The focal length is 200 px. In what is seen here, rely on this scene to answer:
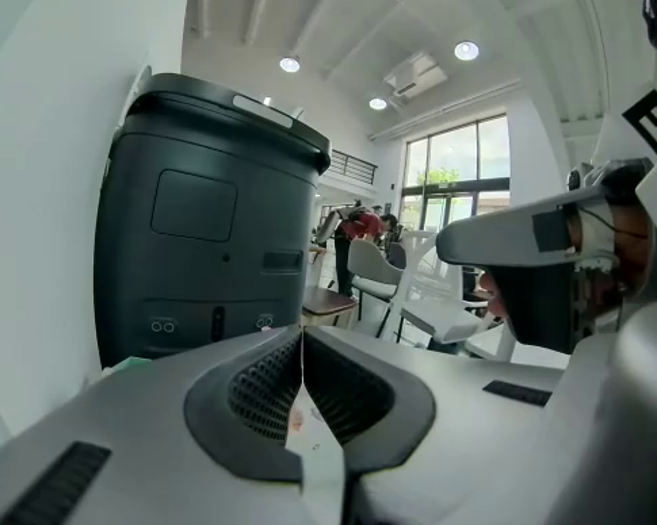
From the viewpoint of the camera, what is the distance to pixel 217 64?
339.7cm

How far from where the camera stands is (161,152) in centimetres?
26.4

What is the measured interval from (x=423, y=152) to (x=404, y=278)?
612.0 centimetres

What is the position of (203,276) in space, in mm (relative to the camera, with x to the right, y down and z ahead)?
(-249, 35, 369)

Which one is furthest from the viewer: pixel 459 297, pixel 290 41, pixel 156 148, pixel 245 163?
pixel 290 41

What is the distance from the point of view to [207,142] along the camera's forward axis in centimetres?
30.9

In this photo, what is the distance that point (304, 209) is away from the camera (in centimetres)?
51.6

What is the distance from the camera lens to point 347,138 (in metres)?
5.960

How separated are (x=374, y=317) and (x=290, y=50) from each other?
22.023 feet

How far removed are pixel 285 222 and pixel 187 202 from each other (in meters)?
0.225

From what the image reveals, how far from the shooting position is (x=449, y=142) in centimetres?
500.9

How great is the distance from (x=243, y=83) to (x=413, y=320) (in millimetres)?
6501

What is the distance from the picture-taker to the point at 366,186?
6893 millimetres

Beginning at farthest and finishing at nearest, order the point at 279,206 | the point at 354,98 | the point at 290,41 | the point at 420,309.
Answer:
the point at 354,98 > the point at 290,41 > the point at 420,309 > the point at 279,206

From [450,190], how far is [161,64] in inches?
252.00

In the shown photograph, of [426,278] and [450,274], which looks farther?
[426,278]

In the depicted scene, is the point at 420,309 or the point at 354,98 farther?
the point at 354,98

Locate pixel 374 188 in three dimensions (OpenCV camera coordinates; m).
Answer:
(1.698, -2.603, 7.014)

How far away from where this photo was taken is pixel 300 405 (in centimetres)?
34.3

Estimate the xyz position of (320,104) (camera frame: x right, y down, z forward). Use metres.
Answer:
(-0.119, -4.747, 5.106)

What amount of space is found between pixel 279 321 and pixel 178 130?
503 mm

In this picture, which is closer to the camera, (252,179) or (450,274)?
(252,179)

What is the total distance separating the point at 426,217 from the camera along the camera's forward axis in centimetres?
583.1
